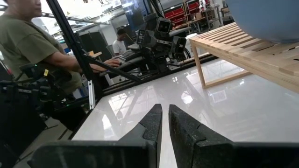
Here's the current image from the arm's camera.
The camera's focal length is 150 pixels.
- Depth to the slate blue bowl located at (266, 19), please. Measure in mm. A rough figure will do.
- Approx. 161 mm
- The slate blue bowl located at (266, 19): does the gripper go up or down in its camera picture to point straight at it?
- Up
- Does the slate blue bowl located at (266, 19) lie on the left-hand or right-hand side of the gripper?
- Right
